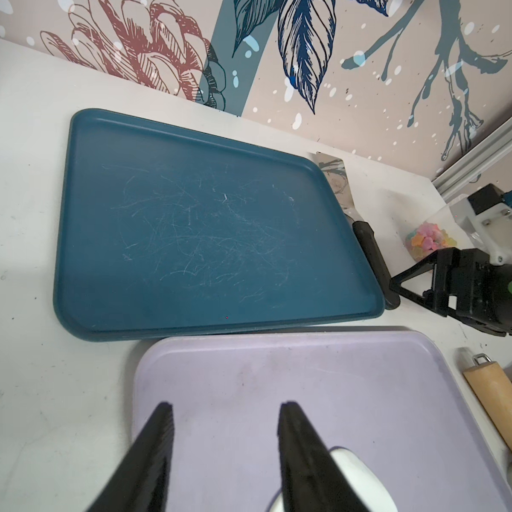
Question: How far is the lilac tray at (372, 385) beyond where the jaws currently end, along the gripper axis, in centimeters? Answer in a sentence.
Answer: Only counting the approach direction, the lilac tray at (372, 385) is forward of the fingertip plane by 15.3 centimeters.

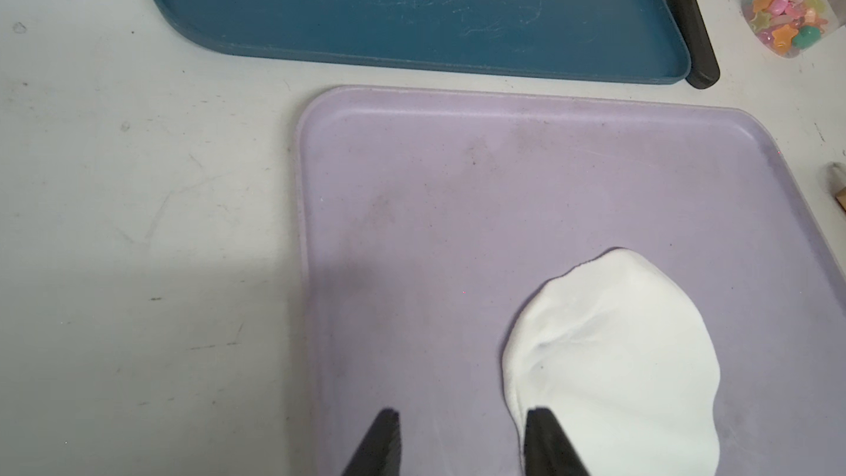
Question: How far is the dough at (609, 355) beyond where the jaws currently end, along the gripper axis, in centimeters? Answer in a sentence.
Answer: Only counting the approach direction, the dough at (609, 355) is forward of the fingertip plane by 8.7 centimeters.

